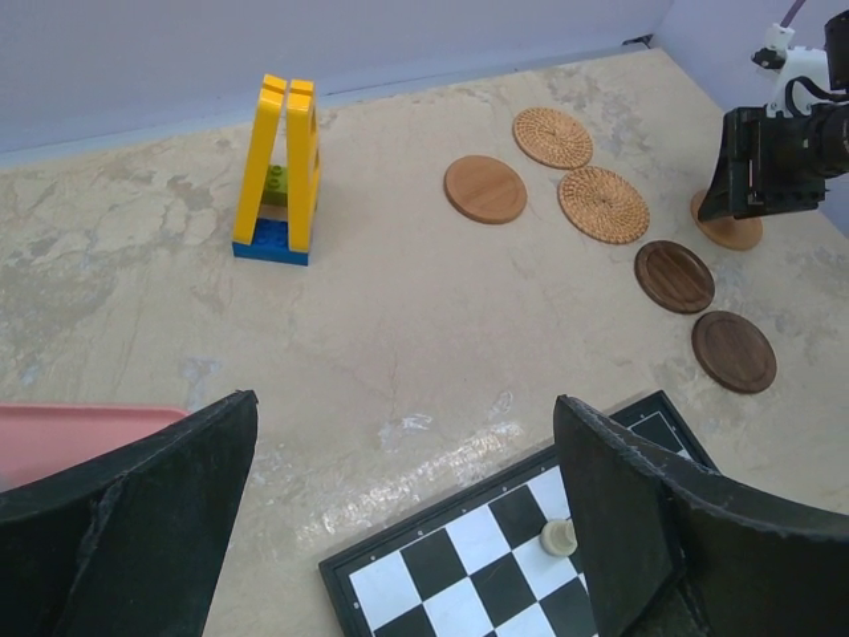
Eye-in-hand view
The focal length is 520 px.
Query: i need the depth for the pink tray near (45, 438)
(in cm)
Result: 34.9 centimetres or so.
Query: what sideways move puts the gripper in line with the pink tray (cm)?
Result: From here, 25.6 centimetres left.
